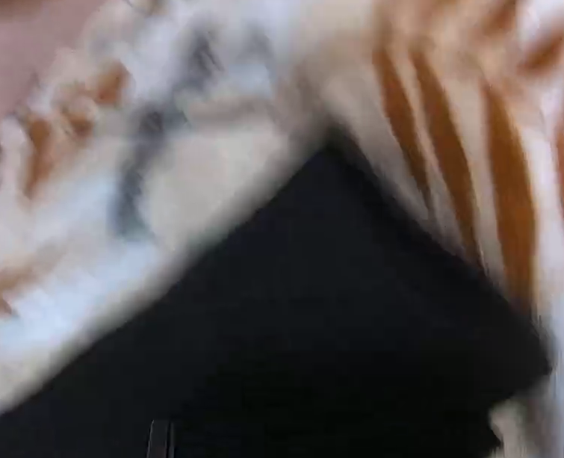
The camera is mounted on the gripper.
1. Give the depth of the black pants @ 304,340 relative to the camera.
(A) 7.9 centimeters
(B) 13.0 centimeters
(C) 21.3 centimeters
B
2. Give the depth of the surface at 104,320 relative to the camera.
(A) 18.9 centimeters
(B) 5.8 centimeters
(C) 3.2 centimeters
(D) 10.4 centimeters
A
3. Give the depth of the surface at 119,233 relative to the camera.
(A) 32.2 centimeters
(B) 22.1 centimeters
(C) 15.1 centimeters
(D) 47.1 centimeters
B
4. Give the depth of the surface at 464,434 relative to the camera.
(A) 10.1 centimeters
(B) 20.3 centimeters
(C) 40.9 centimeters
A
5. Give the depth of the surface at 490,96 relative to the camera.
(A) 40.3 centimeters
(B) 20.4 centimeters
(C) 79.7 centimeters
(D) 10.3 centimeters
D
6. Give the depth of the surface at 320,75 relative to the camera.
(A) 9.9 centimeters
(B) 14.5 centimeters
B
